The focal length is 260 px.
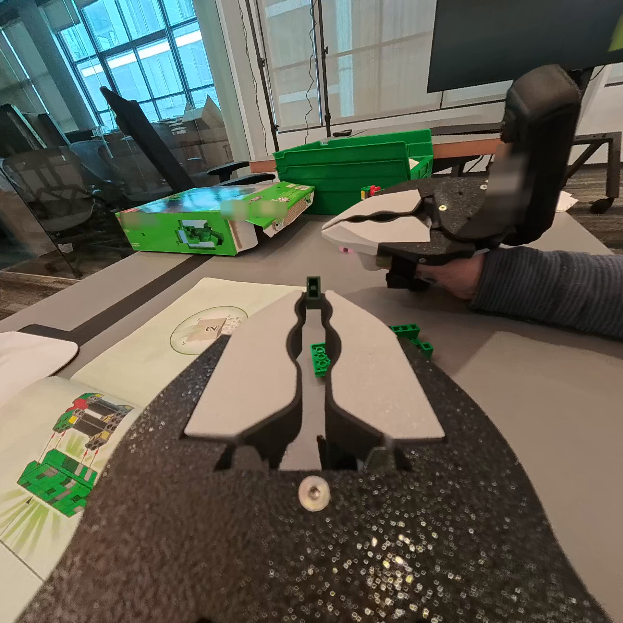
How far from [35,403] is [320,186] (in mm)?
534

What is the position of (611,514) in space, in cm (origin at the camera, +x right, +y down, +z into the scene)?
(14.8, 10.0, 12.9)

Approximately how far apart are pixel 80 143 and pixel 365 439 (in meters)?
4.158

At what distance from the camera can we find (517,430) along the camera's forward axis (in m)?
0.166

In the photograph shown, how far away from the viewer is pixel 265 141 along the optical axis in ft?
12.825

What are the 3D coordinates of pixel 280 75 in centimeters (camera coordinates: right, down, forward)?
(-42.6, -323.7, 359.0)

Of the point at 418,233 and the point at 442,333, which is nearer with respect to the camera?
the point at 418,233

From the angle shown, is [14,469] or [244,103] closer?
[14,469]

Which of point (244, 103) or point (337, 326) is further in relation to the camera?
point (244, 103)

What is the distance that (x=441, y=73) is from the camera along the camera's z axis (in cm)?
203.5

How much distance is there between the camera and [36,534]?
0.144m

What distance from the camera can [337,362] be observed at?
0.084 m

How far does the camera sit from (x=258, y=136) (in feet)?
12.546

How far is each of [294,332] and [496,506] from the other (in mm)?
70

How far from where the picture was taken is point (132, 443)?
0.061 m

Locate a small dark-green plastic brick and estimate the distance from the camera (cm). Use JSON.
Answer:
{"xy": [313, 291], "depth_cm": 13.8}

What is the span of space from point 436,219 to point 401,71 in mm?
4114

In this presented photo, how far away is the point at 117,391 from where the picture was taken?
232mm
